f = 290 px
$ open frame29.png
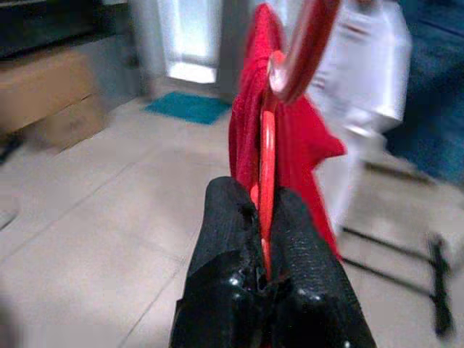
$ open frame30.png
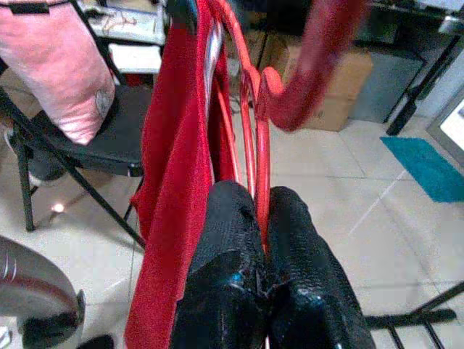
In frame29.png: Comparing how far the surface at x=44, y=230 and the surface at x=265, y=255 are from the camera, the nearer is the surface at x=265, y=255.
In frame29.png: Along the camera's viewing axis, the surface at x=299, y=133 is 0.134 m out.
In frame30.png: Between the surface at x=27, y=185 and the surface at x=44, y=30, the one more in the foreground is the surface at x=44, y=30.
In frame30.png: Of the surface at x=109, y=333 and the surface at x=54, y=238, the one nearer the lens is the surface at x=109, y=333.
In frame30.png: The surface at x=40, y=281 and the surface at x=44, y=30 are 0.533 m apart.
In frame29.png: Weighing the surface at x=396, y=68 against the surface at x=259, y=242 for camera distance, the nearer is the surface at x=259, y=242.
